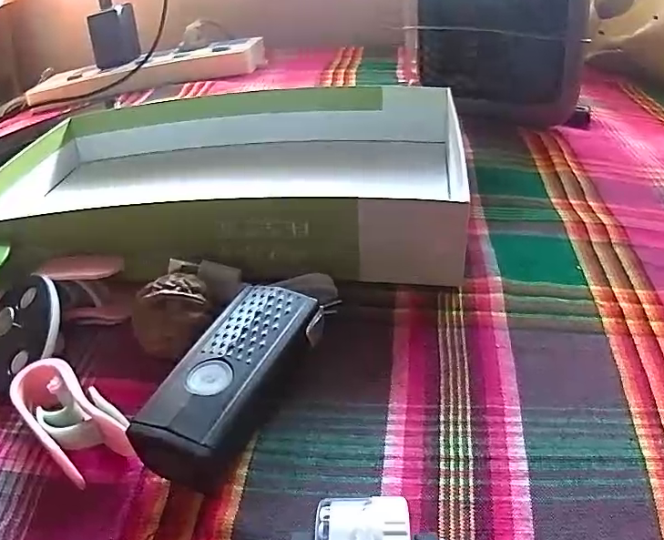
From the lens, the spot at column 535, row 149 is about 323mm away.
Going straight from the spot at column 535, row 149 to the spot at column 532, row 139 covers 16mm.
The vector from the spot at column 221, row 141 to the spot at column 401, row 511 has a length of 279mm.
From the viewpoint of this photo, the spot at column 80, row 117 is 337mm away.
